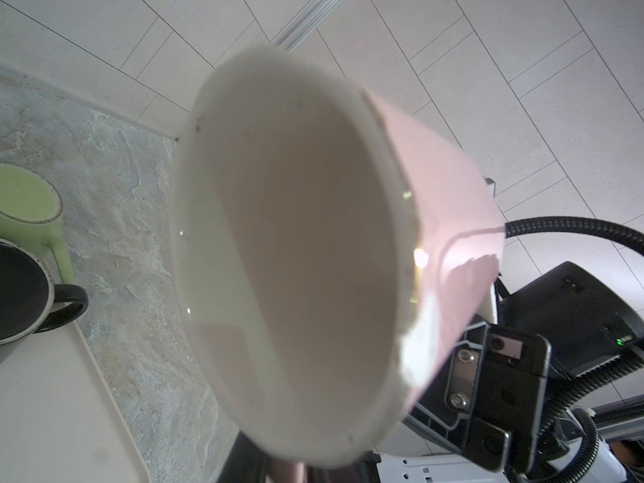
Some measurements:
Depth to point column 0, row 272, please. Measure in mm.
158 mm
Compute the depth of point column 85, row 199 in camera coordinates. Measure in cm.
35.7 cm
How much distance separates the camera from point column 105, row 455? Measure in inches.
9.0 in
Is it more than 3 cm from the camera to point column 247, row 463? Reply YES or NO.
YES
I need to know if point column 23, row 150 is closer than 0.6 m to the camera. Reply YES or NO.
YES
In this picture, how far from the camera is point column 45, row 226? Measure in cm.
19.5 cm
